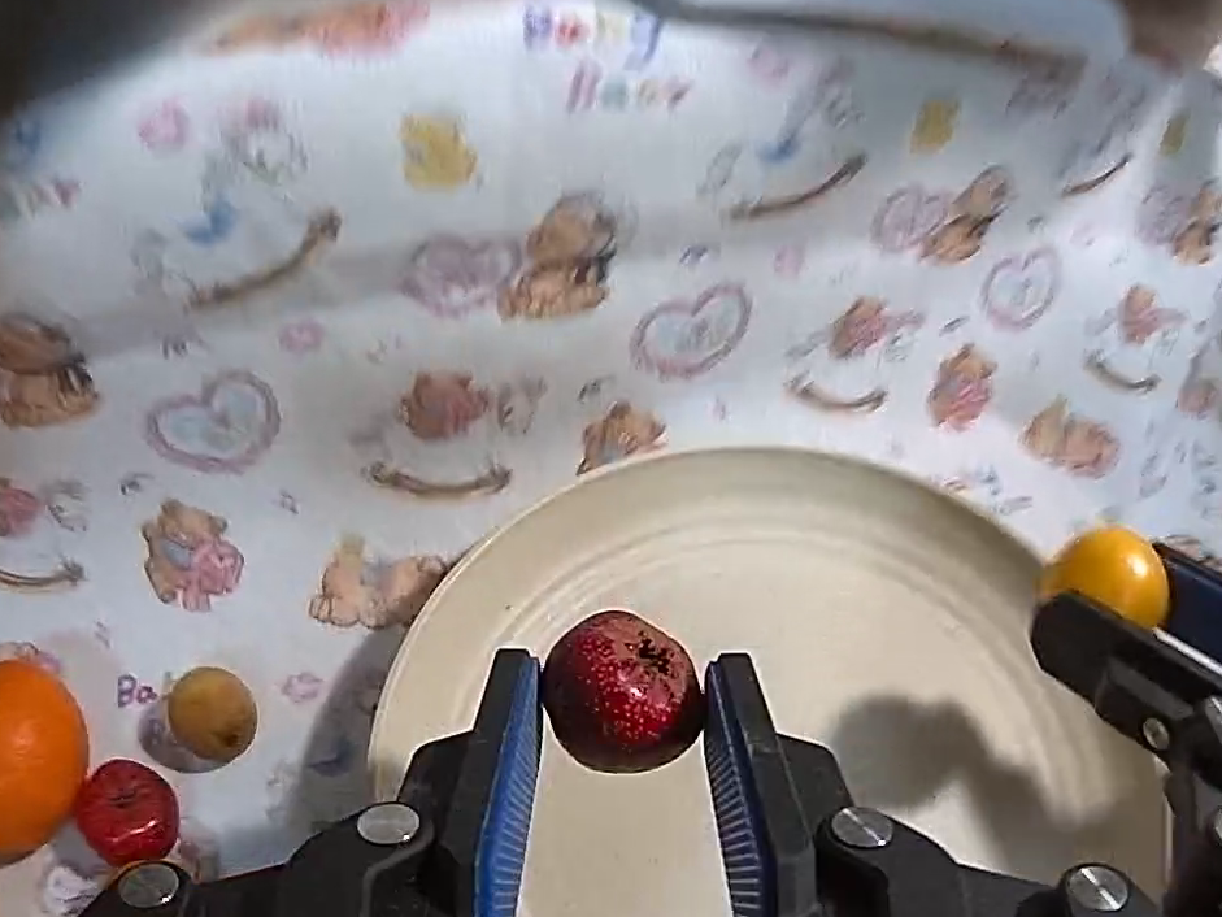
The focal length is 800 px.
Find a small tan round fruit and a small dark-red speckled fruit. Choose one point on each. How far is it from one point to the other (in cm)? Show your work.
Small tan round fruit: pixel (212, 713), depth ≈ 16.9 cm
Small dark-red speckled fruit: pixel (625, 690), depth ≈ 11.1 cm
Gap in the image plane ≈ 10.2 cm
Depth gap = 16.9 - 11.1 = 5.8 cm
Straight-line distance = sqrt(gap in the image plane^2 + depth gap^2) = sqrt(10.2^2 + 5.8^2) = 11.7 cm
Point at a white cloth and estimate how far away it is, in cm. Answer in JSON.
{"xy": [359, 278], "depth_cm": 17.0}
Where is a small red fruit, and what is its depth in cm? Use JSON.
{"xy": [127, 813], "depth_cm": 14.7}
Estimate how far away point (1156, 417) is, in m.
0.278
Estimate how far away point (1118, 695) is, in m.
0.118
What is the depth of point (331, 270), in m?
0.165
